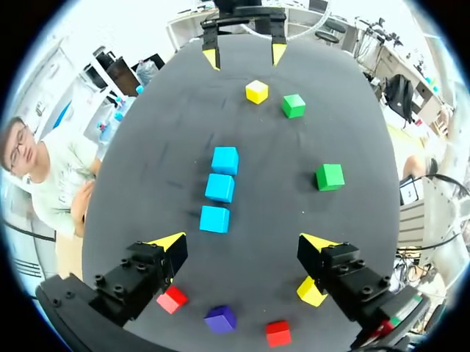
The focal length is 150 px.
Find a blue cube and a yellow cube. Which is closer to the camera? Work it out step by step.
Blue cube: pixel (214, 218), depth ≈ 18.0 cm
Yellow cube: pixel (257, 89), depth ≈ 24.2 cm
Comparison: 18.0 < 24.2
Closer: blue cube
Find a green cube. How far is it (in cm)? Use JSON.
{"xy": [294, 104], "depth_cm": 22.5}
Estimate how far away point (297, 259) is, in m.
0.178
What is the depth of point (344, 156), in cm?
21.9
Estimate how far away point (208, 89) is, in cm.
30.1
